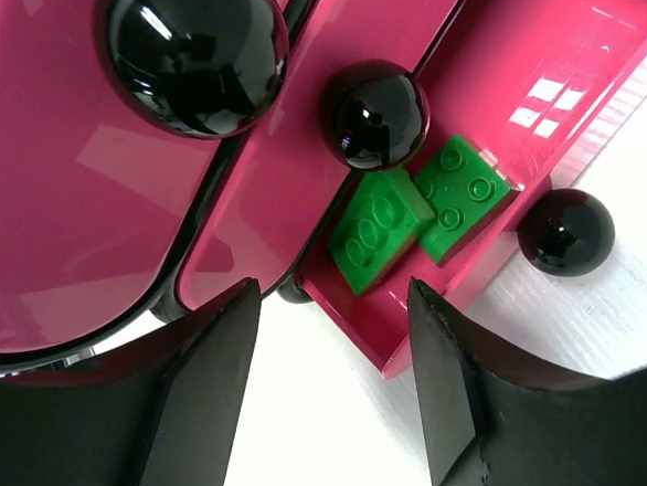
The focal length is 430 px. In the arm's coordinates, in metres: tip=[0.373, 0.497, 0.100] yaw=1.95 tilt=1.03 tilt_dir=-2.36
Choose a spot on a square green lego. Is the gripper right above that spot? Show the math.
Square green lego: pixel (386, 215)
Where the gripper would land: (409, 281)
Gap right in the image ≈ 0.000 m
Gap up in the image ≈ 0.029 m
Image right, in the arm's axes = (cos(yaw), sin(yaw)) = (cos(1.95), sin(1.95)) = (-0.370, 0.929)
Image up, in the arm's axes = (-sin(yaw), cos(yaw)) = (-0.929, -0.370)
Move = gap right × image right + gap up × image up = 0.000 × (-0.370, 0.929) + 0.029 × (-0.929, -0.370) = (-0.027, -0.011) m
New position = tip + move = (0.373, 0.497) + (-0.027, -0.011) = (0.346, 0.486) m
Distance to move = √((-0.027)² + (-0.011)²) = 0.029 m
Lined up (within 0.02 m)? 0.029 ≥ 0.02, so no
